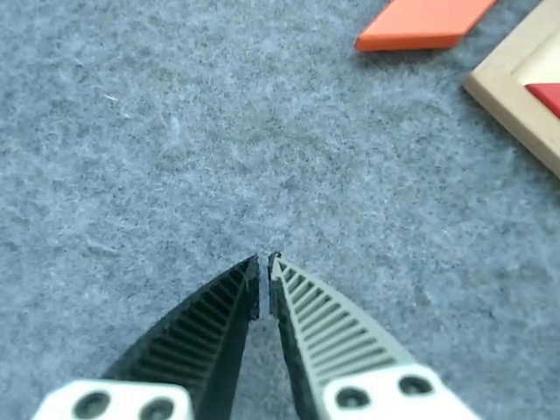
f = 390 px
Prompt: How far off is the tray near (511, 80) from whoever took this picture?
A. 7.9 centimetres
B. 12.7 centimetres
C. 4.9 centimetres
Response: B

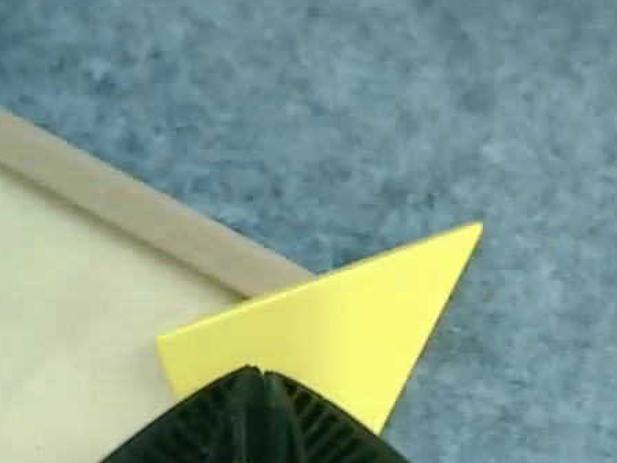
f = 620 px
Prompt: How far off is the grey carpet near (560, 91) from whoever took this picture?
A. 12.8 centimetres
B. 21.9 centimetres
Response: A

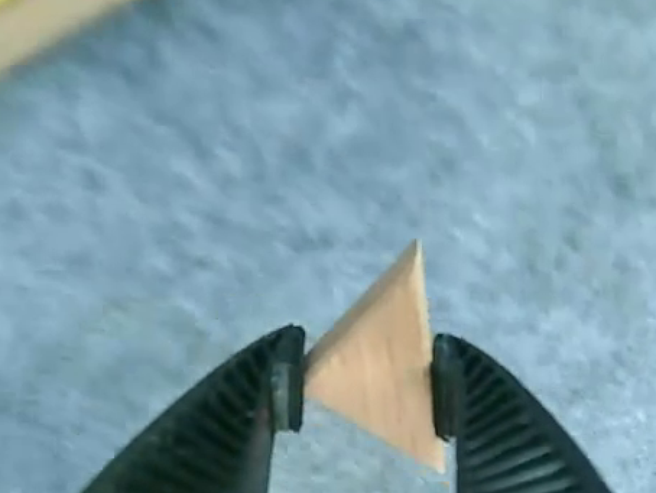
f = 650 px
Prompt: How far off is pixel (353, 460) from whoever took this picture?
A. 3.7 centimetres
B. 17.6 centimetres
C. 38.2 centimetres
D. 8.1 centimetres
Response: B

